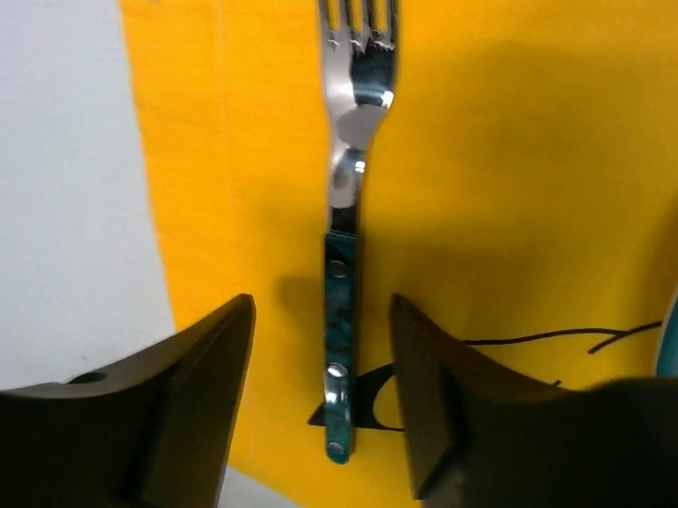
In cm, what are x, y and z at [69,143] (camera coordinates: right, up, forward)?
(-12.5, 5.4, 18.9)

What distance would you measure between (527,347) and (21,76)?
0.781 feet

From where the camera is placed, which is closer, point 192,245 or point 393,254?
point 393,254

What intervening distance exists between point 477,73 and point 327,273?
76 mm

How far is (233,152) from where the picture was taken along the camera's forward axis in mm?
148

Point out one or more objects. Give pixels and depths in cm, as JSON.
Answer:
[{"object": "yellow placemat", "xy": [509, 159], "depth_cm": 11.0}, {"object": "fork", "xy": [344, 265], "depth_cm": 14.0}]

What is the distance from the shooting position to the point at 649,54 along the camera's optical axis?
0.295 feet

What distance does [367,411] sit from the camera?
0.566 ft

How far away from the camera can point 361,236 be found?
139mm

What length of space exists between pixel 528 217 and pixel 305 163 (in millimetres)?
70

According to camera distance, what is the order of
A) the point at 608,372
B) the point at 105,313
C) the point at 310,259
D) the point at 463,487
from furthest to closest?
the point at 105,313, the point at 310,259, the point at 608,372, the point at 463,487

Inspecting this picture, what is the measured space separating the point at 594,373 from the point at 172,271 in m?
0.17

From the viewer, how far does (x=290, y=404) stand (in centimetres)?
19.2

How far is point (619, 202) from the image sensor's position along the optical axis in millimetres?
103

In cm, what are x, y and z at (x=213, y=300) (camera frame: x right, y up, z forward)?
(-5.6, -1.8, 18.6)

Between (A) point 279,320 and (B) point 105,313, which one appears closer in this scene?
(A) point 279,320

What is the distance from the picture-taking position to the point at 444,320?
0.14 m

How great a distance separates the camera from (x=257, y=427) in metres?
0.21
